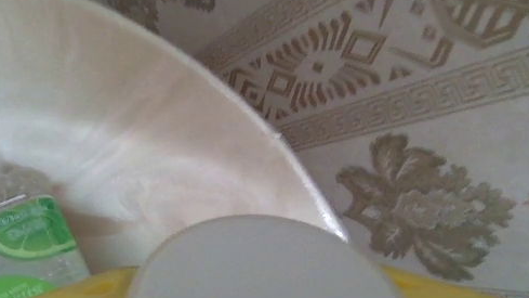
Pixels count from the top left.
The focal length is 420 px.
Reading this image like a line of Arabic text, which would you reach first, the smooth white round disc at pixel [266, 286] or the lime-labelled bottle at pixel [7, 254]?
=> the smooth white round disc
Does the smooth white round disc at pixel [266, 286] fall short of being as far from the camera as the lime-labelled bottle at pixel [7, 254]?
=> yes
If arms enter from the left and right edges of the photo and the nearer arm always does the grasp, should the right arm take the lime-labelled bottle at pixel [7, 254]?
=> no
